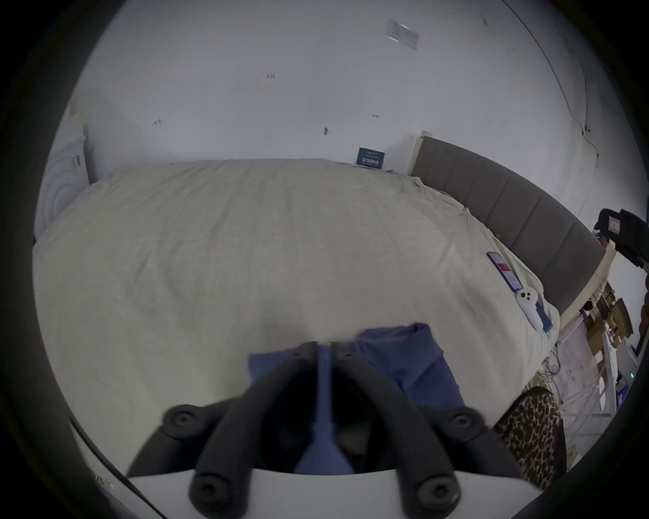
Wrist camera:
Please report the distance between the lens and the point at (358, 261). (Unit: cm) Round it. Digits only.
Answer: 35
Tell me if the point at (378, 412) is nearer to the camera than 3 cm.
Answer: Nope.
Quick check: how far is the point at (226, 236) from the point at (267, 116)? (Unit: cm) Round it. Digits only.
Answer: 84
